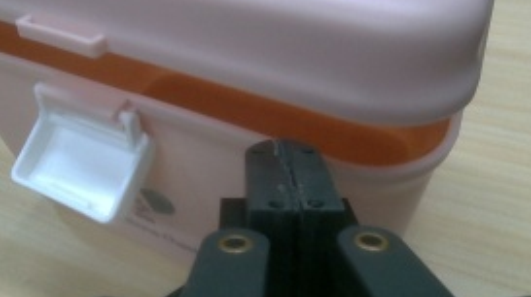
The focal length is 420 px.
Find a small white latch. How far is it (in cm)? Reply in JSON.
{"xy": [82, 164], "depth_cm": 14.8}
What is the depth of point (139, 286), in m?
0.226
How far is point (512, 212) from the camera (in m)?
0.243
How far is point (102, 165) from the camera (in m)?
0.146
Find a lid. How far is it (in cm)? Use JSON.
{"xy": [318, 8], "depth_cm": 7.4}
